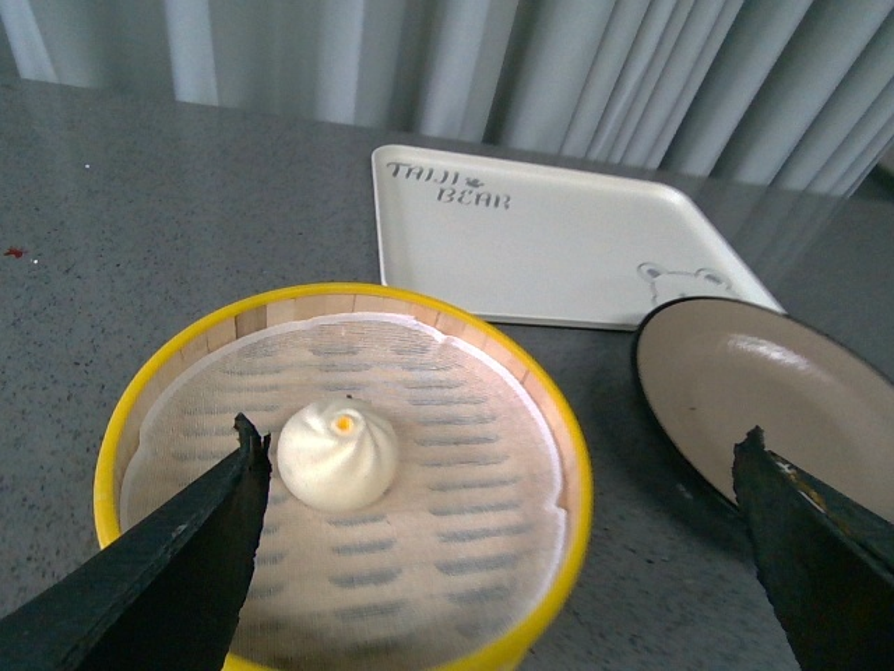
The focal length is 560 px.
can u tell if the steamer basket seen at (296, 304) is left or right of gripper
left
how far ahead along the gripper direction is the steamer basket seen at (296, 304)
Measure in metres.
0.210
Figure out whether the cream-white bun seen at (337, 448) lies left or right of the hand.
left
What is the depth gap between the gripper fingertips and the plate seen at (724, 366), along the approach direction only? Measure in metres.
0.279
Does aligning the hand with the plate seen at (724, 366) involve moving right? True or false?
True.
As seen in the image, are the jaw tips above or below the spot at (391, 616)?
Above.
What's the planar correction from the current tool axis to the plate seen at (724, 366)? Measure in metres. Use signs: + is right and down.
0.203, 0.157
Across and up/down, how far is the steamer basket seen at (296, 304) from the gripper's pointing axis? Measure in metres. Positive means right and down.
-0.094, 0.070
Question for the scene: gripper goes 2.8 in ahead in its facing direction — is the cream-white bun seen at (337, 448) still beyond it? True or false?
True.
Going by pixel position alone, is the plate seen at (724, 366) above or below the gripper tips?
Above.
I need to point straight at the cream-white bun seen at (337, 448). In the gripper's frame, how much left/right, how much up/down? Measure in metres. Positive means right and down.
-0.057, 0.096
